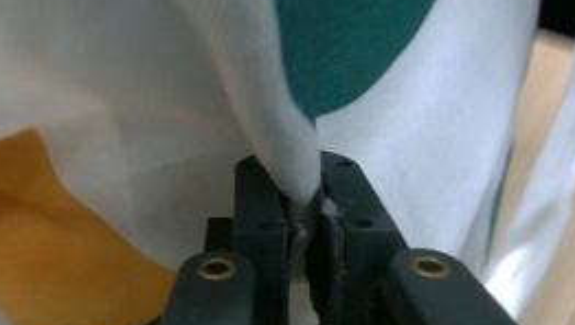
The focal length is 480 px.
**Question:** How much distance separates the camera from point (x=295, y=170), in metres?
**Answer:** About 0.095 metres.

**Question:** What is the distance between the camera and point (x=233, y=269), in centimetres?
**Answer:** About 6.9 centimetres.

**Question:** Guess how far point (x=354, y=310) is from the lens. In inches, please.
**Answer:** About 3.1 inches.

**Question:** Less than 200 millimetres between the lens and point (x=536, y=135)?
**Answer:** No.

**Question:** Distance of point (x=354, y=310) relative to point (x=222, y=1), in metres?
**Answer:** About 0.058 metres.

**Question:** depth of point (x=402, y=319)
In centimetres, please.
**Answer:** About 6.6 centimetres.

